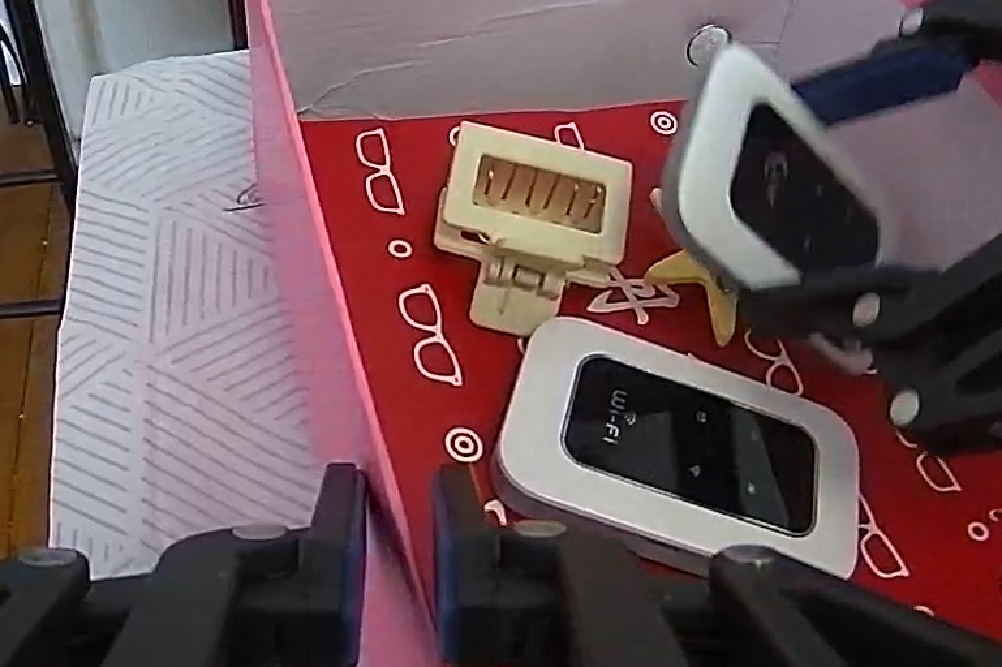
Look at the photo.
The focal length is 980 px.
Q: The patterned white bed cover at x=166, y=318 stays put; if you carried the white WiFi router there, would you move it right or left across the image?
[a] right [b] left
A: [b] left
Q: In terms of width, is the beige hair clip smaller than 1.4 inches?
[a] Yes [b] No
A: [b] No
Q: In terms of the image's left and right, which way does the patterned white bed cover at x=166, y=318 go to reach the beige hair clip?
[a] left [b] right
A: [b] right
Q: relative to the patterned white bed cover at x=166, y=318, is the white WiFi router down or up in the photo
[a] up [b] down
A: [b] down
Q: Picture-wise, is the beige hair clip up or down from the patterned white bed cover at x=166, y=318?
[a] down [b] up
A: [b] up
